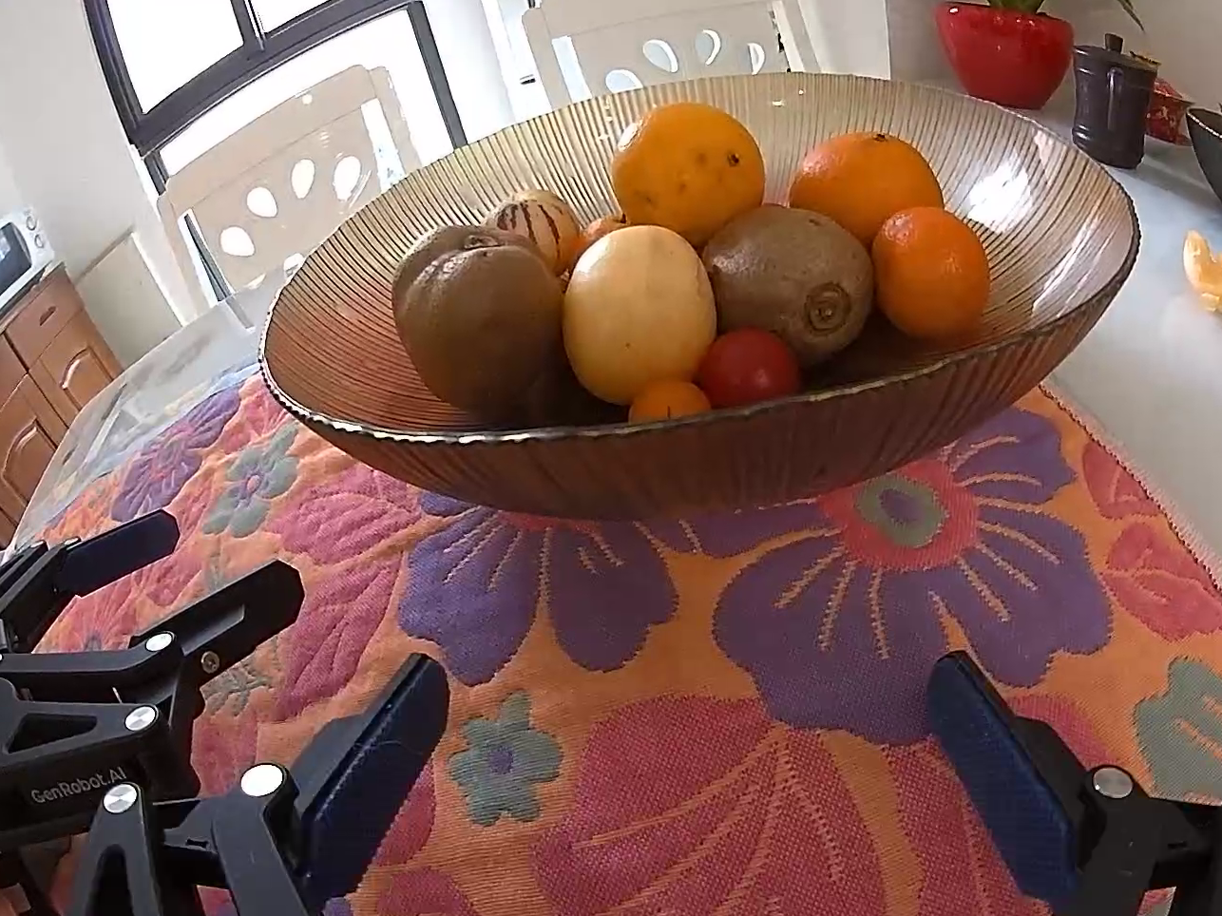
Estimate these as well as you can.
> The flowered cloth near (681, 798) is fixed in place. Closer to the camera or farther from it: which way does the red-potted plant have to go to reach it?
closer
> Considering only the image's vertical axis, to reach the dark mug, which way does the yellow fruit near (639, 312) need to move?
up
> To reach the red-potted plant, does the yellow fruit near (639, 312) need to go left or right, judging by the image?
right
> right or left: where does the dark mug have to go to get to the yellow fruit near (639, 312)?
left
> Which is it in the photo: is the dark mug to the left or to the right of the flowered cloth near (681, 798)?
right
